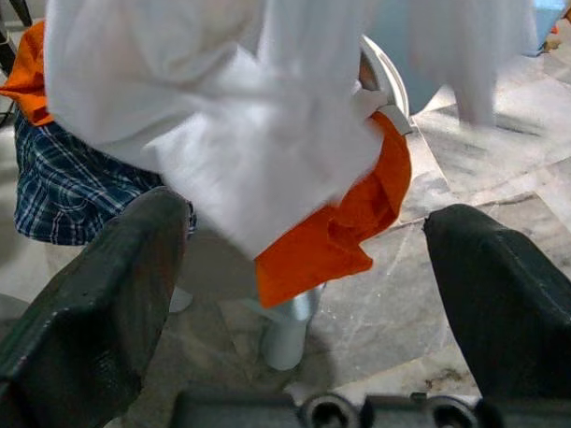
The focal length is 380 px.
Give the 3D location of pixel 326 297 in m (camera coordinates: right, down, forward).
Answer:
(0.089, 0.183, 0.828)

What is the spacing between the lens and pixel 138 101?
21.9cm

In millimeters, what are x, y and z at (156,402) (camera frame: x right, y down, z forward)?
(-239, 349, 697)

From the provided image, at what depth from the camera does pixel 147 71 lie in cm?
20.8

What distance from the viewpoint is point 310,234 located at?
0.888 feet

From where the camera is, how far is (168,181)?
22.7 centimetres

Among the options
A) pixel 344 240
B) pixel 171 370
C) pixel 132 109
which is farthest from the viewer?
pixel 171 370

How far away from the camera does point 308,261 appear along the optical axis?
0.958 feet

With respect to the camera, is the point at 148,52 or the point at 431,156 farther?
the point at 431,156

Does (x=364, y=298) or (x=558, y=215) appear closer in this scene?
(x=364, y=298)

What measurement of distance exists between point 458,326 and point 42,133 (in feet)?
0.981

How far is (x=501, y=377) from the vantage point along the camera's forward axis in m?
0.071

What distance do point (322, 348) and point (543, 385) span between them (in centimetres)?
75.2

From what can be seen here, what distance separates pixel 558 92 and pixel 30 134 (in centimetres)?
150.9

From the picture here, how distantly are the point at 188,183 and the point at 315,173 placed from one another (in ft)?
0.256

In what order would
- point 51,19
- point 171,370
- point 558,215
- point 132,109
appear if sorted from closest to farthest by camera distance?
point 51,19 < point 132,109 < point 171,370 < point 558,215

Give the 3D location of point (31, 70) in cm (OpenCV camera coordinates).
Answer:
(-19.4, -11.0, 28.6)

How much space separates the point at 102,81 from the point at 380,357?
29.03 inches

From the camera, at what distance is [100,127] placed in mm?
228

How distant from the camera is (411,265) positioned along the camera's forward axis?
0.888m

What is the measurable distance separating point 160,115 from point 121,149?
0.121ft

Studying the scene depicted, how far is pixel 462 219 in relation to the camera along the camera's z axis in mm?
88
